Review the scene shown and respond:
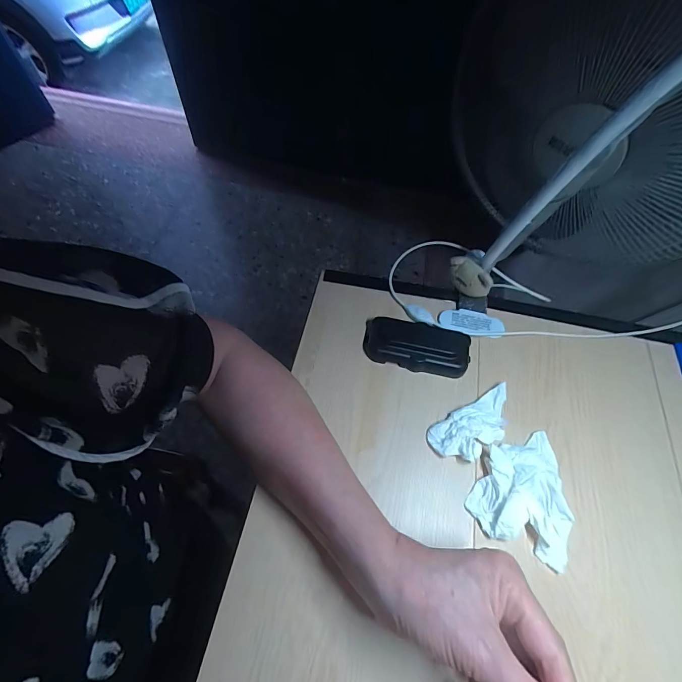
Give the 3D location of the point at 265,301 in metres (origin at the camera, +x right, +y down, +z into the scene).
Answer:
(-0.276, -0.143, 1.305)

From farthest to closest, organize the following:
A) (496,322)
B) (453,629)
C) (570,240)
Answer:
(570,240) → (496,322) → (453,629)

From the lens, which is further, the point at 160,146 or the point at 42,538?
the point at 160,146

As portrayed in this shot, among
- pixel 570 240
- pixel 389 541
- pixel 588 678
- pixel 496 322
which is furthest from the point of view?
pixel 570 240

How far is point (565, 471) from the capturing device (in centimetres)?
33.4

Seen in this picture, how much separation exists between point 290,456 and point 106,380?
13.7 cm

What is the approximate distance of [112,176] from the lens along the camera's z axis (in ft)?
4.80

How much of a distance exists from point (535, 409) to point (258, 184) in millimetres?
1504

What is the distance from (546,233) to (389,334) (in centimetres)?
41.4

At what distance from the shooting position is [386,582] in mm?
223

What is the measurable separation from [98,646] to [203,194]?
1462 millimetres

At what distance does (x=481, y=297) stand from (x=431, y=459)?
0.19m

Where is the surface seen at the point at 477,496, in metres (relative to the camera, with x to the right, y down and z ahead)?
(0.123, 0.140, 0.321)

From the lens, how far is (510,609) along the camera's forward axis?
218mm

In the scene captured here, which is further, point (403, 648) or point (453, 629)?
point (403, 648)

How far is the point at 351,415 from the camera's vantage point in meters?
0.36

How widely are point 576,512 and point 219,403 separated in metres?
0.33

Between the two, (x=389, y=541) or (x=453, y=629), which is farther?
(x=389, y=541)

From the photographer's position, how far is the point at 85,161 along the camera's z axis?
4.874ft

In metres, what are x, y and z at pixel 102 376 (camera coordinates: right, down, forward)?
(-0.158, 0.023, 0.236)

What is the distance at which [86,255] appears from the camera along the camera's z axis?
0.867 feet

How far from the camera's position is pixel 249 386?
0.29m

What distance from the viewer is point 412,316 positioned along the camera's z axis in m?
0.40
